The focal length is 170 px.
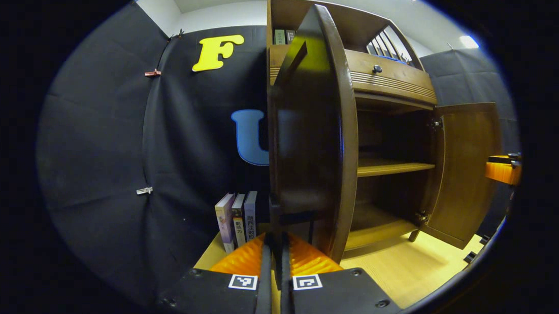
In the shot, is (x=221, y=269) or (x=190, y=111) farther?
(x=190, y=111)

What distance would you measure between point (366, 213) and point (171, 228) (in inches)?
41.89

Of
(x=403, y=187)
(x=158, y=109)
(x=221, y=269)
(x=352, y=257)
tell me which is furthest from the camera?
(x=158, y=109)

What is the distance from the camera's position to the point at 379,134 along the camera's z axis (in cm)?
70.2

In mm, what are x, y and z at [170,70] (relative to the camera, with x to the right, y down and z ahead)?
(-625, -569, 655)

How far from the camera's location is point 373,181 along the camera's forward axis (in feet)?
2.421

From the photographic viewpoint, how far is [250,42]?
0.722 metres

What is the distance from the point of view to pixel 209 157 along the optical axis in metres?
0.765

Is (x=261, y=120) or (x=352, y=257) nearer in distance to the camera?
(x=352, y=257)

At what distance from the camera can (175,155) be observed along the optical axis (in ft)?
2.384

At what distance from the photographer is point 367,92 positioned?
33.9 cm

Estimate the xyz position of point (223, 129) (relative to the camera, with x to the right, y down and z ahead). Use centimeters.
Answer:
(-27.4, -15.6, 75.5)

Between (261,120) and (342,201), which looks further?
(261,120)

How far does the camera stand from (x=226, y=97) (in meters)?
0.735

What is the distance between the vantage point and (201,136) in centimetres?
74.4

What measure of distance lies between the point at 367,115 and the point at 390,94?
0.389 meters

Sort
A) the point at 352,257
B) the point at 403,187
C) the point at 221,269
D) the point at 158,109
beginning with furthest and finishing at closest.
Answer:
the point at 158,109 → the point at 403,187 → the point at 352,257 → the point at 221,269

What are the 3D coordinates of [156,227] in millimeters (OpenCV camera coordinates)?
(-689, 451, 631)

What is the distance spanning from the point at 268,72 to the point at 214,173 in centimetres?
62.6

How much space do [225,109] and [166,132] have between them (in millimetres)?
355

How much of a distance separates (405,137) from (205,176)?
0.967m

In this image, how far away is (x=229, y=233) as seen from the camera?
1.678 ft

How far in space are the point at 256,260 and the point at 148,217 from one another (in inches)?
35.29
